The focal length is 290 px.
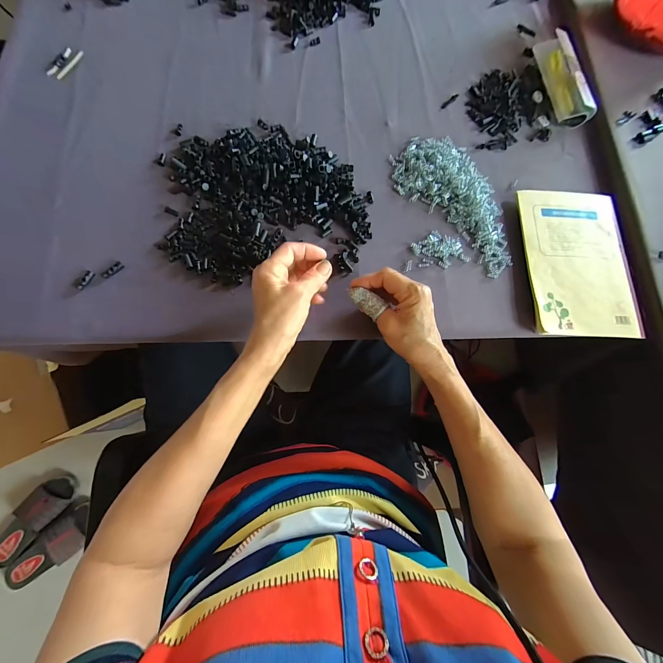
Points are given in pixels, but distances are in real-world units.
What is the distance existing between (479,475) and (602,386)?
1.169 ft

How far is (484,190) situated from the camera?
413mm

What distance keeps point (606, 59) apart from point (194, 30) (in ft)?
2.27

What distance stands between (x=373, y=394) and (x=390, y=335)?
150mm

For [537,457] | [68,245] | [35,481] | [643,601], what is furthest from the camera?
[35,481]

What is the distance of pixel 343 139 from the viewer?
43.1 centimetres

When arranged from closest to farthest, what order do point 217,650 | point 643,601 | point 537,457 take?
point 217,650, point 643,601, point 537,457

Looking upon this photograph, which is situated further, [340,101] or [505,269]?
[340,101]

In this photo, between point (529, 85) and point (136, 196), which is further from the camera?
point (529, 85)

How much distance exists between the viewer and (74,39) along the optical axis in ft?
1.48

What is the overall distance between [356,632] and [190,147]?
0.53 meters

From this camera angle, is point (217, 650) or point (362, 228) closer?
point (217, 650)

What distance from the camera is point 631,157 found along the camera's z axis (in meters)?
0.44

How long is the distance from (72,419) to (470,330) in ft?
2.55

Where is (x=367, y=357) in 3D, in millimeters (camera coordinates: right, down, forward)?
(53, 39, 432)

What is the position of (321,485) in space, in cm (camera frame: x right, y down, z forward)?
(-1.0, 15.9, 30.5)

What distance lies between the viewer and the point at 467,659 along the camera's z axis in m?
0.18

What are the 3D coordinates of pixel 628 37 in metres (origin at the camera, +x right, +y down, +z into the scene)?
(0.521, -0.516, 0.516)

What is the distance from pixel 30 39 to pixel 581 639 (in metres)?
0.93

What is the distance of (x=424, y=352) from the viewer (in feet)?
0.97

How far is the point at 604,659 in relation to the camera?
0.20 meters

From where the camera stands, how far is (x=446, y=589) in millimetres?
212

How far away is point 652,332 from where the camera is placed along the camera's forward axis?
0.38 m
